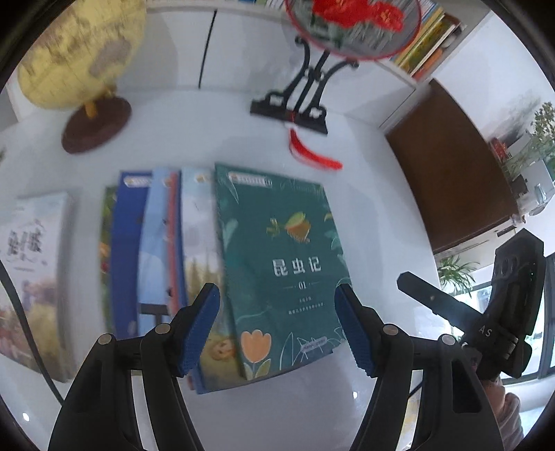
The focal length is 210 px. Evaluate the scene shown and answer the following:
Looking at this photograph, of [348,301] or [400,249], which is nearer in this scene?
[348,301]

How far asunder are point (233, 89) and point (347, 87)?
250 mm

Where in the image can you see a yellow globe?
(80, 49)

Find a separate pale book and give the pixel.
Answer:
(28,278)

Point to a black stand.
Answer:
(305, 104)

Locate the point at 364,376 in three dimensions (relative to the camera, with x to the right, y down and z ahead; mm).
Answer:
(130, 211, 236)

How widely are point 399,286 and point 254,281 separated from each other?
13.7 centimetres

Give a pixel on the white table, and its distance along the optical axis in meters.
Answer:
(375, 215), 0.355 meters

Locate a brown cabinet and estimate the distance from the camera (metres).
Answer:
(447, 163), 0.353 metres

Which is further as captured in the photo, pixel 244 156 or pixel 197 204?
pixel 244 156

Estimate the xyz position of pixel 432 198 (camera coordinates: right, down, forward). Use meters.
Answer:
(0.375, -0.078, 0.402)

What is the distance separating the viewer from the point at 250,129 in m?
0.329

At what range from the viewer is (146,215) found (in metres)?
0.198

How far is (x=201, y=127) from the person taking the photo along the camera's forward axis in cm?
29.7

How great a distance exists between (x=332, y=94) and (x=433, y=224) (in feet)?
1.253

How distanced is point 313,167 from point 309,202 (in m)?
0.092

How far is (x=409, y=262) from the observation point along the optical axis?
34.9 cm

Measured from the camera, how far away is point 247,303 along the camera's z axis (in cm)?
18.8

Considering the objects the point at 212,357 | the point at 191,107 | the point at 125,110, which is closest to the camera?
the point at 212,357

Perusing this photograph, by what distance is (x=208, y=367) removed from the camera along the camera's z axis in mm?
152

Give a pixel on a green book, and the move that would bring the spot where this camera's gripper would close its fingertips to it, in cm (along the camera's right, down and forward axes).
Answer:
[284,264], offset (1.1, 0.0, 9.4)

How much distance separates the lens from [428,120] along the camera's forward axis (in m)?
0.384

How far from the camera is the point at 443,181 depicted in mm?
371
